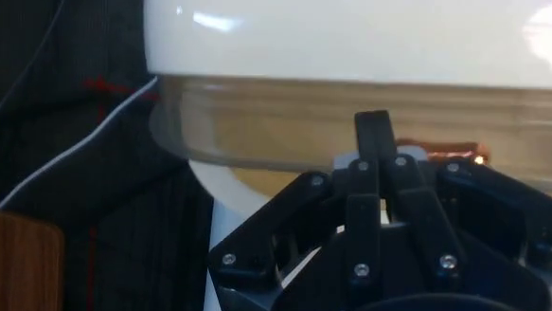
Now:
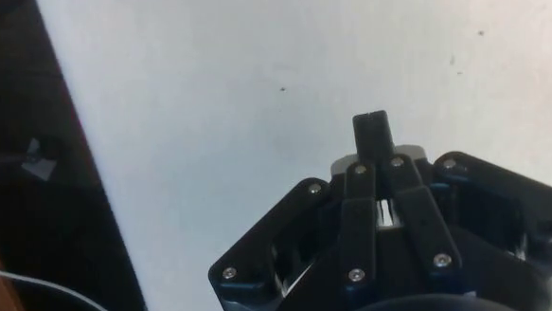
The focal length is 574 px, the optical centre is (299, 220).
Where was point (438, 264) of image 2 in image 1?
moved
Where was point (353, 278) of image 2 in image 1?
moved
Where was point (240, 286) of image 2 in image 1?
moved
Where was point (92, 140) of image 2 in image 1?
out of view
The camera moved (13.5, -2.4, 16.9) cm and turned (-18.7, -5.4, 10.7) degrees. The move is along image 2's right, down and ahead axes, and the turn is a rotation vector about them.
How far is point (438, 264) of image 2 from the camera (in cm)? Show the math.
In image 1: it moved, so can't triangulate
Depth ≈ 14.1 cm
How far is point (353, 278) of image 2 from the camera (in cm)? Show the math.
In image 1: it moved, so can't triangulate
Depth ≈ 14.4 cm
